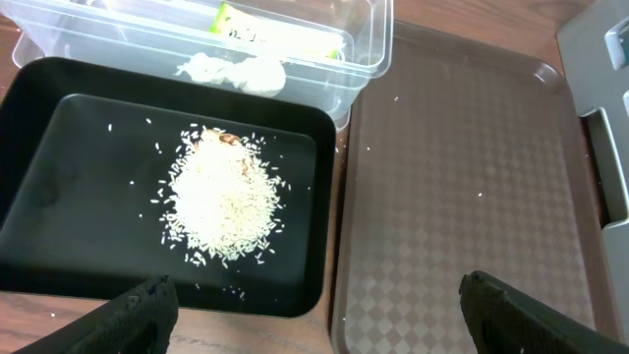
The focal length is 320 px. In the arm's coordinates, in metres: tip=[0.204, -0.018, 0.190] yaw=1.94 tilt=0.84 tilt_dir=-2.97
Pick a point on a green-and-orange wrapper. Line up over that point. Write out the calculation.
Green-and-orange wrapper: pixel (241, 29)
Spot straight below the gripper: (265, 295)
Error right in the image ≈ -0.046 m
Error up in the image ≈ 0.274 m
Image right, in the arm's axes = (cos(yaw), sin(yaw)) = (cos(1.94), sin(1.94)) = (-0.361, 0.933)
Image up, in the arm's axes = (-sin(yaw), cos(yaw)) = (-0.933, -0.361)
Move = error right × image right + error up × image up = -0.046 × (-0.361, 0.933) + 0.274 × (-0.933, -0.361) = (-0.239, -0.142) m
New position = tip + move = (0.204, -0.018) + (-0.239, -0.142) = (-0.035, -0.160) m
Length of the move = √((-0.239)² + (-0.142)²) = 0.278 m
Lined up already (within 0.02 m)? 0.278 ≥ 0.02, so no
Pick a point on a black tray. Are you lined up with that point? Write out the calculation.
Black tray: pixel (80, 197)
Spot straight below the gripper: (265, 295)
Error right in the image ≈ -0.165 m
Error up in the image ≈ 0.078 m
Image right, in the arm's axes = (cos(yaw), sin(yaw)) = (cos(1.94), sin(1.94)) = (-0.361, 0.933)
Image up, in the arm's axes = (-sin(yaw), cos(yaw)) = (-0.933, -0.361)
Move = error right × image right + error up × image up = -0.165 × (-0.361, 0.933) + 0.078 × (-0.933, -0.361) = (-0.013, -0.182) m
New position = tip + move = (0.204, -0.018) + (-0.013, -0.182) = (0.191, -0.200) m
Length of the move = √((-0.013)² + (-0.182)²) = 0.182 m
Lined up (within 0.02 m)? 0.182 ≥ 0.02, so no
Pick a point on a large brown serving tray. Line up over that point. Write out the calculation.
Large brown serving tray: pixel (462, 177)
Spot straight below the gripper: (265, 295)
Error right in the image ≈ 0.211 m
Error up in the image ≈ 0.127 m
Image right, in the arm's axes = (cos(yaw), sin(yaw)) = (cos(1.94), sin(1.94)) = (-0.361, 0.933)
Image up, in the arm's axes = (-sin(yaw), cos(yaw)) = (-0.933, -0.361)
Move = error right × image right + error up × image up = 0.211 × (-0.361, 0.933) + 0.127 × (-0.933, -0.361) = (-0.195, 0.151) m
New position = tip + move = (0.204, -0.018) + (-0.195, 0.151) = (0.009, 0.133) m
Length of the move = √((-0.195)² + 0.151²) = 0.247 m
Lined up already (within 0.02 m)? 0.247 ≥ 0.02, so no
